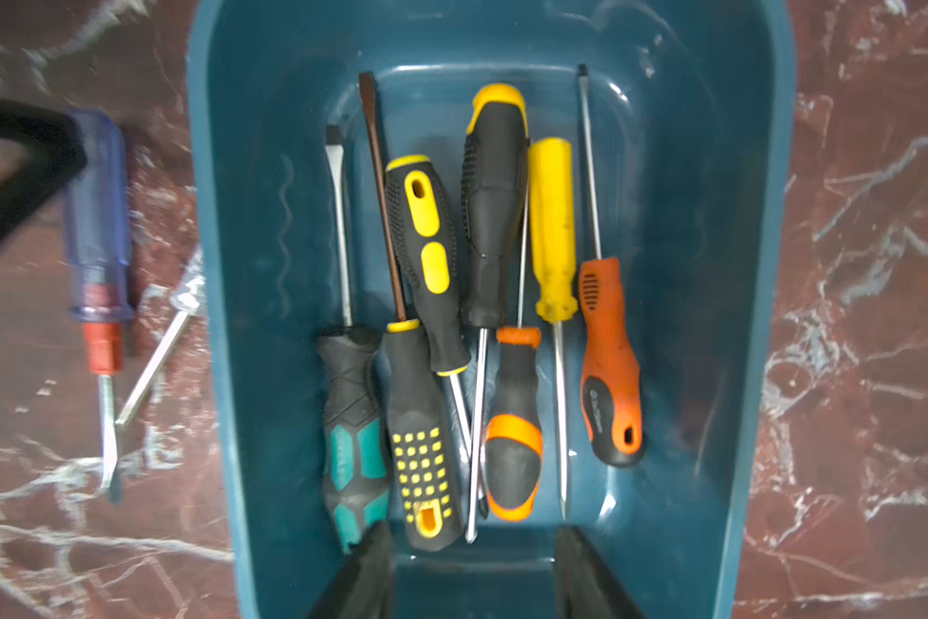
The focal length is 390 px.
Along where the gripper points, the separation between its tips and the red collar at pixel (102, 346) is 85 mm.
The in-plane displacement between the gripper axis and the teal storage box at pixel (217, 286) amounts to 75 mm to the left and 47 mm up.
To face the red collar at pixel (102, 346) head-on, the hand should translate 165 mm to the left and 4 mm up.
Ignoring sideways offset, the teal storage box at pixel (217, 286) is ahead of the fingertips along the tool axis by 42 mm.
